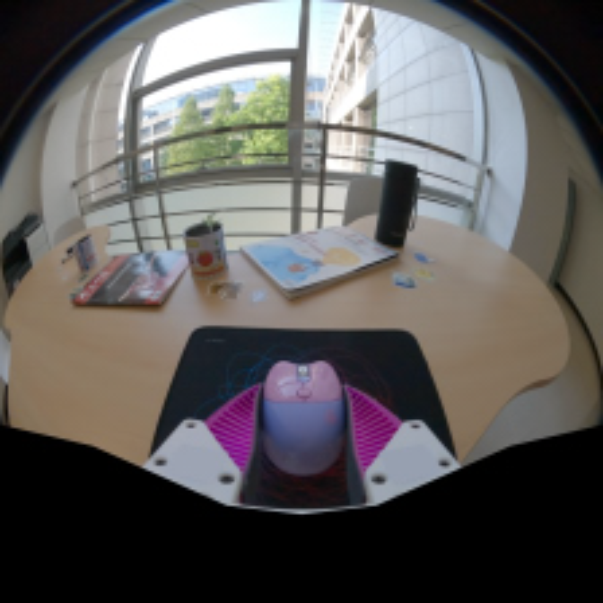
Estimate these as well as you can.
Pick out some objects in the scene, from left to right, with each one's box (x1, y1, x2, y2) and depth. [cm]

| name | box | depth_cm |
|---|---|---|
| red and gray magazine | [73, 250, 188, 304] | 39.2 |
| black mouse pad | [151, 326, 455, 509] | 25.6 |
| green potted plant | [183, 213, 226, 277] | 36.8 |
| small sticker | [207, 280, 242, 299] | 38.0 |
| gray chair | [342, 175, 382, 226] | 115.5 |
| black cylindrical speaker | [374, 159, 420, 248] | 45.1 |
| small sticker | [393, 272, 417, 288] | 42.8 |

